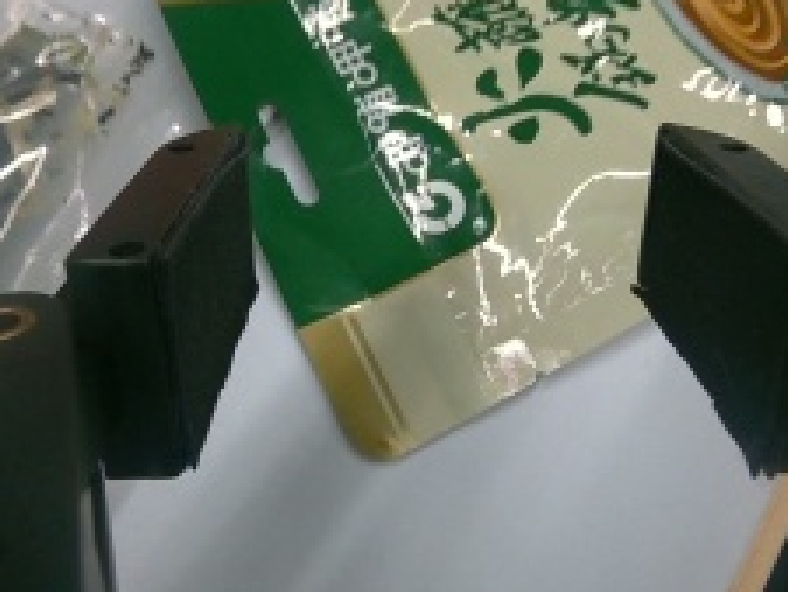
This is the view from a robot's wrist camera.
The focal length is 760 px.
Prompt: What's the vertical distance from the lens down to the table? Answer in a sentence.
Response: It's 149 mm up.

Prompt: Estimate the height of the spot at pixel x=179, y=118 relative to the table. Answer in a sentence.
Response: Its height is 0 mm.

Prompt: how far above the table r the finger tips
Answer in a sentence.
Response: The tips are 54 mm up.

